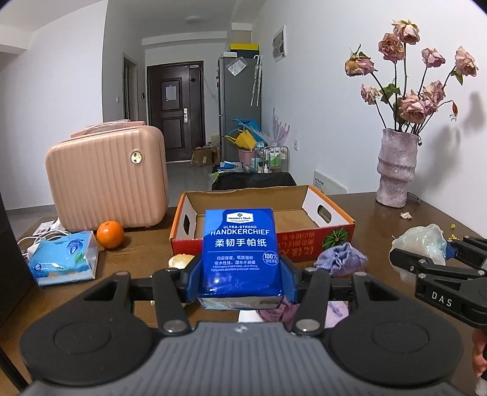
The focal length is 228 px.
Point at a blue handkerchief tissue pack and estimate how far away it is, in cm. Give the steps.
Pixel: (240, 253)
Edges: (202, 260), (278, 258)
Apparent size = sqrt((278 - 202)^2 + (260 - 258)^2) = 76 px
Physical size ≈ 4.8 cm
Distance = focal length * physical size / apparent size = 228 * 4.8 / 76 = 14.4 cm
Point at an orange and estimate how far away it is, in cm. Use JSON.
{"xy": [110, 234], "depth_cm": 41.9}
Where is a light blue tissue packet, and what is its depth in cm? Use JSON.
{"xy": [66, 259], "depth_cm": 30.7}
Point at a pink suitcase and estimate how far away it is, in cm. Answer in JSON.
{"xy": [107, 179], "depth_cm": 44.2}
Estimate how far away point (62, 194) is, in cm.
42.4
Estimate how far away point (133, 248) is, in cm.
44.1
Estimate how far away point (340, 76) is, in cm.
112.0
